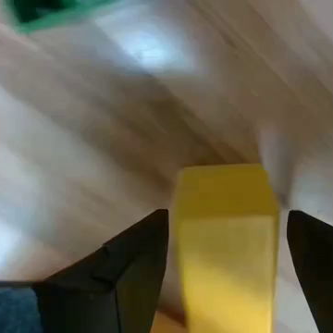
State the distance between the gripper fingertips and the yellow block @ column 225, row 235.
Around 2.0 cm

